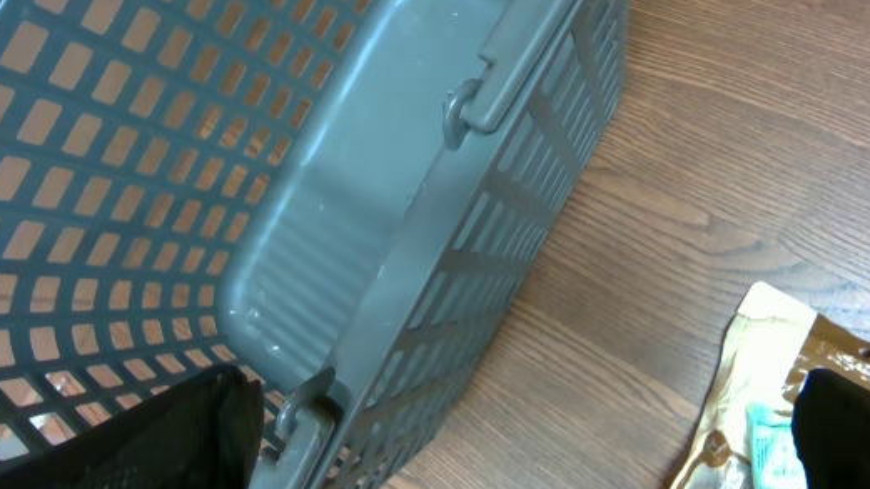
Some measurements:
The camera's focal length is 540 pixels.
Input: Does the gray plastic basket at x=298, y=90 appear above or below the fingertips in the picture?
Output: above
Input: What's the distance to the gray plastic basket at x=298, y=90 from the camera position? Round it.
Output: ~44 cm
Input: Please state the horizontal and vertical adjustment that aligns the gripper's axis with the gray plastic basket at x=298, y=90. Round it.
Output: 17 cm to the left and 4 cm down
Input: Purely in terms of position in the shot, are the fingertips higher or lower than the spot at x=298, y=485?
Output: higher
